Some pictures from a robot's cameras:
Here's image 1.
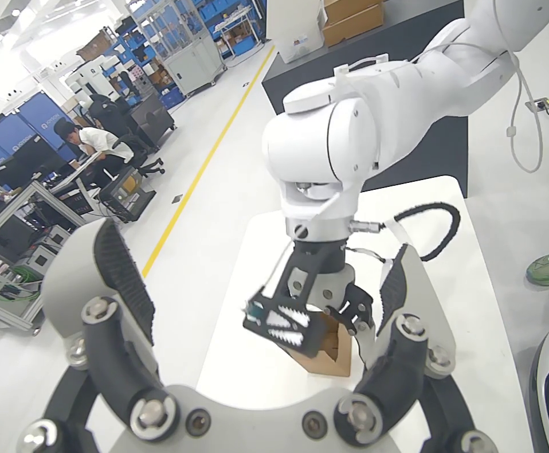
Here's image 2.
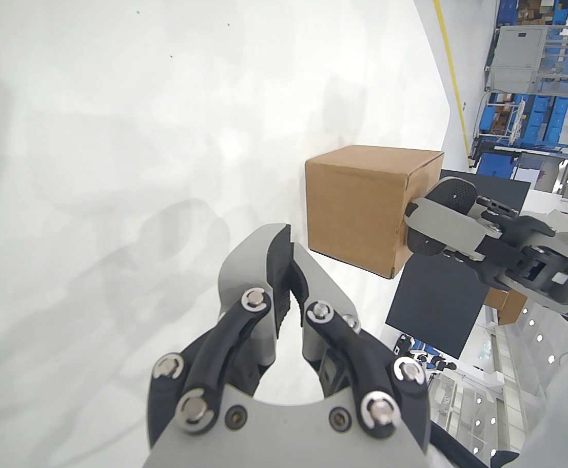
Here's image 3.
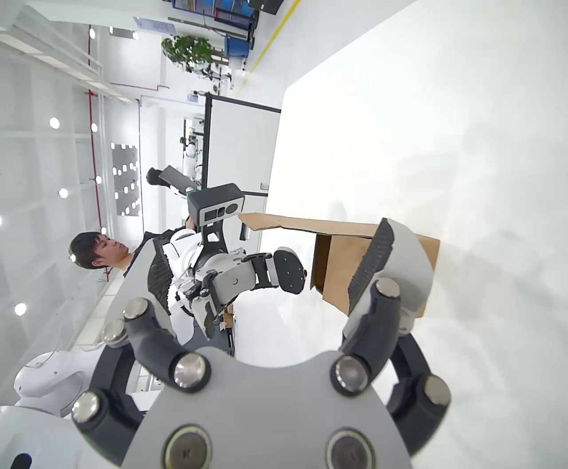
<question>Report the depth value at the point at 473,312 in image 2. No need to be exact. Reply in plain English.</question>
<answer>Looking through the camera, the point at 473,312 in image 2 is about 925 mm away.</answer>
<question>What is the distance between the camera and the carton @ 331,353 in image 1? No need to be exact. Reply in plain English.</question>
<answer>The z-distance from the camera to the carton @ 331,353 in image 1 is 445 mm.</answer>
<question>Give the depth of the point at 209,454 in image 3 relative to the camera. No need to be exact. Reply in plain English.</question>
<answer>The depth at the point at 209,454 in image 3 is 42 mm.</answer>
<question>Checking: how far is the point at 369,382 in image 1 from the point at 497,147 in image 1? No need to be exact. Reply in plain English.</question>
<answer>The distance of the point at 369,382 in image 1 from the point at 497,147 in image 1 is about 2008 mm.</answer>
